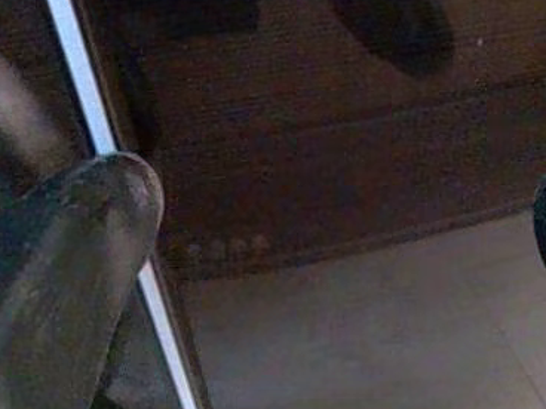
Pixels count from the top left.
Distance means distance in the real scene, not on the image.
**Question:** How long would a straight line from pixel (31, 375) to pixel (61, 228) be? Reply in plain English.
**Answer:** About 0.7 inches, straight-line.

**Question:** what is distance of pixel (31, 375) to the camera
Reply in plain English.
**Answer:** Maybe 2.5 inches.

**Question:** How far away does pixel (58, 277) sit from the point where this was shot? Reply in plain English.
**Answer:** Approximately 2.7 inches.

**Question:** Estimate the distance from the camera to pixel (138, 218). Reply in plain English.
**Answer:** 3.7 inches.

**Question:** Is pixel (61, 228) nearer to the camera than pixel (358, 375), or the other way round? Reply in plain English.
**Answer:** That's pixel (61, 228).

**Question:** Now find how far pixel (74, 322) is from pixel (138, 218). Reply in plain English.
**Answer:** The distance is about 1.0 inches.

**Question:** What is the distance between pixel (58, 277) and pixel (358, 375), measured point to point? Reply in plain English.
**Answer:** Somewhere around 31.4 inches.

